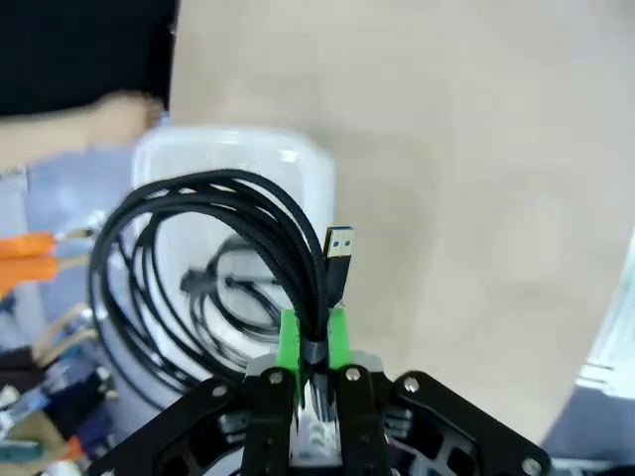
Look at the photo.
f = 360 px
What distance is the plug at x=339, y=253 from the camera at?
Around 144 mm.
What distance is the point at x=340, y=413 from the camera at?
Around 89 mm.
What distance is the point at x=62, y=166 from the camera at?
Around 1983 mm.
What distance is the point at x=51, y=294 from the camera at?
Around 2360 mm.
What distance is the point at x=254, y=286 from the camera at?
Around 380 mm.
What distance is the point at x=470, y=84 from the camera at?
Around 312 mm.
